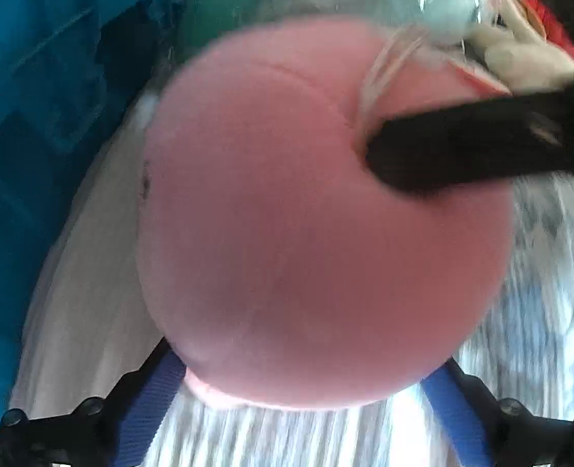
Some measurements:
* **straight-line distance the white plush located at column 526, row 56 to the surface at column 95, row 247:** 42 cm
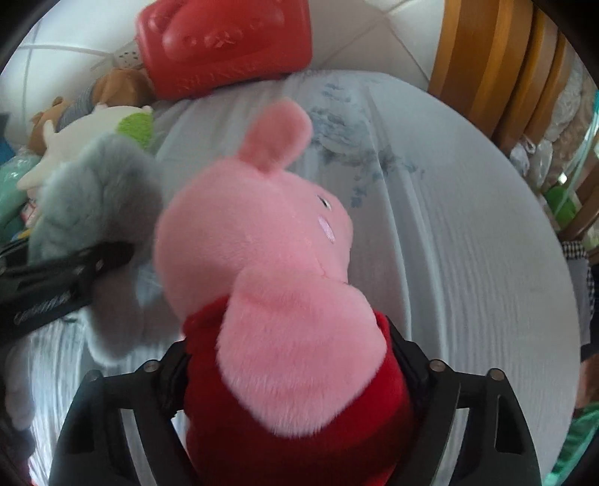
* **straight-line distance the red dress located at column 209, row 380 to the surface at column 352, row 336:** 5 cm
